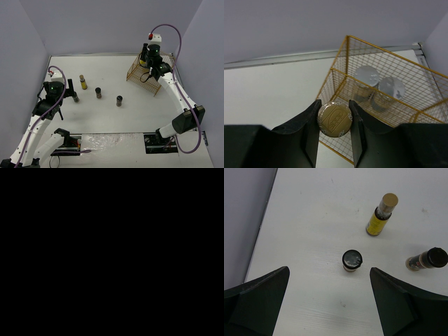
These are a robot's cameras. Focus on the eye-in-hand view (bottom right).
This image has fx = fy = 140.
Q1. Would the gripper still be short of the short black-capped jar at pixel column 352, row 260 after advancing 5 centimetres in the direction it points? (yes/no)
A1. yes

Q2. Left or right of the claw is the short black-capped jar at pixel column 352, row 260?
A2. right

